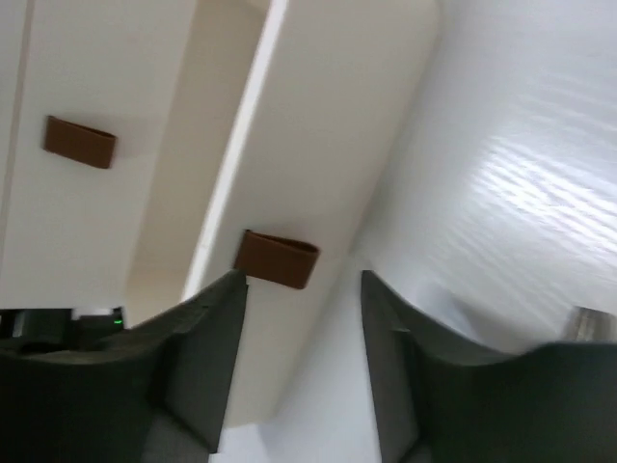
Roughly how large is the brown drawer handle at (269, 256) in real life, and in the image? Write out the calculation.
True span: about 3.6 cm
Endpoints: (239, 248), (313, 269)
Apparent span = sqrt((313 - 239)^2 + (269 - 248)^2) = 77 px
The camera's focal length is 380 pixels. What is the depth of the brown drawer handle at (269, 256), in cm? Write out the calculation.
Depth = focal length * true span / apparent span = 380 * 3.6 / 77 = 17.8 cm
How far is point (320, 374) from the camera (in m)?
0.206
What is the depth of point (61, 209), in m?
0.243
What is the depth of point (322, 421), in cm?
19.9
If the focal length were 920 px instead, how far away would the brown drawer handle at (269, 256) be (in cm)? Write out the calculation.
Depth = focal length * true span / apparent span = 920 * 3.6 / 77 = 43.0 cm
